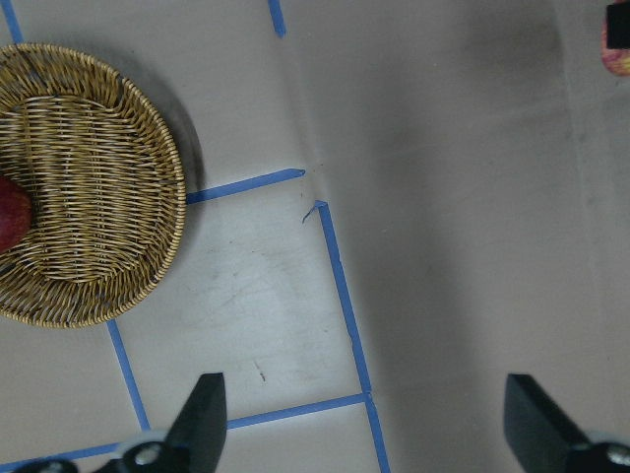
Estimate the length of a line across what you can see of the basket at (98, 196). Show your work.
Actual span ~ 23.2 cm
Opposite edges: (93, 57), (93, 324)
Apparent span = 324 - 57 = 267 px
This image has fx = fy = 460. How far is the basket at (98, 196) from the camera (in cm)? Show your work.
Depth = focal length * actual span / apparent span = 460 * 23.2 / 267 = 40.0 cm
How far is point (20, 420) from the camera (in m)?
0.49
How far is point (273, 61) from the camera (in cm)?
41.0
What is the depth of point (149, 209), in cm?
43.2
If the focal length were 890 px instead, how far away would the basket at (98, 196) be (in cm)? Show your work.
Depth = focal length * actual span / apparent span = 890 * 23.2 / 267 = 77.3 cm
